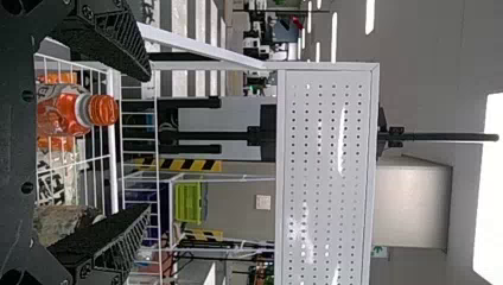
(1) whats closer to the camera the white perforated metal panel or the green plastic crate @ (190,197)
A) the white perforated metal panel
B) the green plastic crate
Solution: A)
